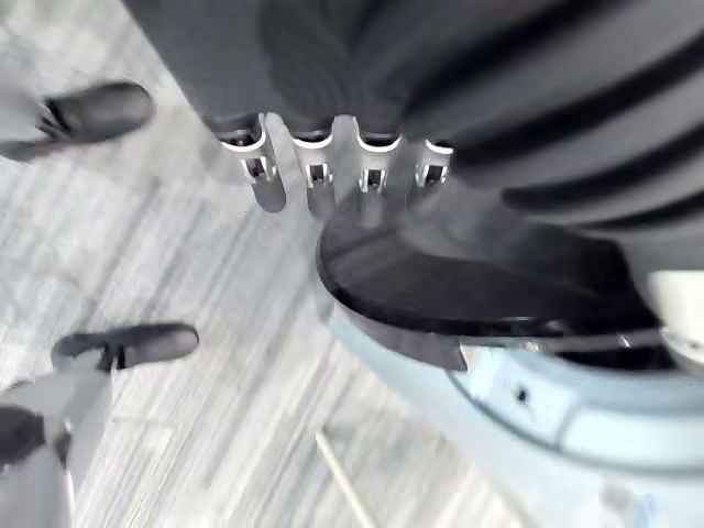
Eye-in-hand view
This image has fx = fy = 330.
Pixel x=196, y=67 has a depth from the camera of 75 millimetres.
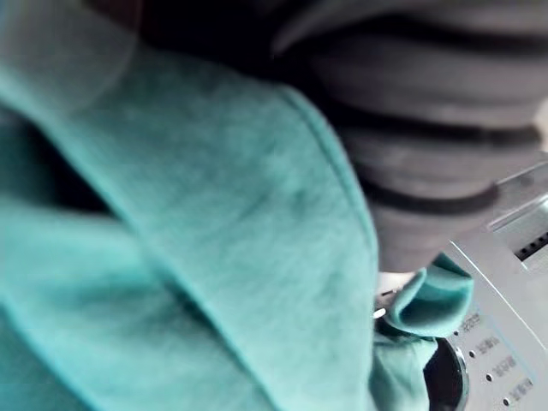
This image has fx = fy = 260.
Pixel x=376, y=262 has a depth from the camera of 76 millimetres.
